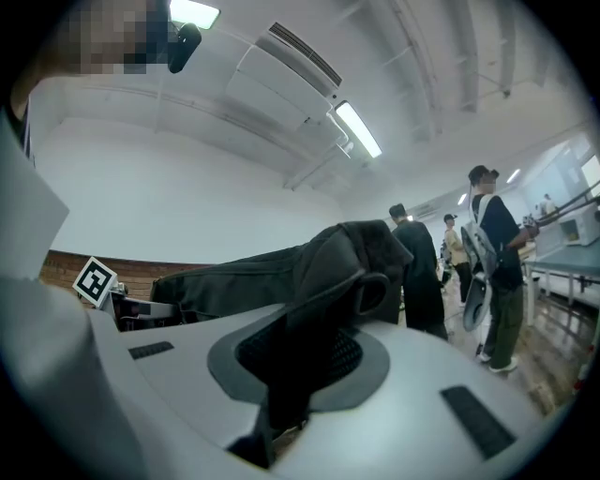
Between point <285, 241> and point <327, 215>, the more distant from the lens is point <327, 215>.
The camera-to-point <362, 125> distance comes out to 5 feet.
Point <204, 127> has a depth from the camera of 4 feet.
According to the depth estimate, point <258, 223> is 6 feet from the camera.
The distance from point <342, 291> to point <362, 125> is 7 feet.
